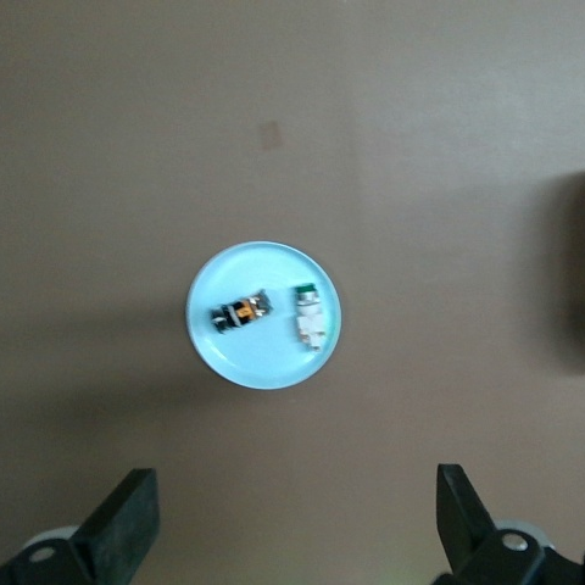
the blue plate at pixel [262, 356] camera range: 24 inches.
the blue plate at pixel [262, 356] left or right of hand: Left.
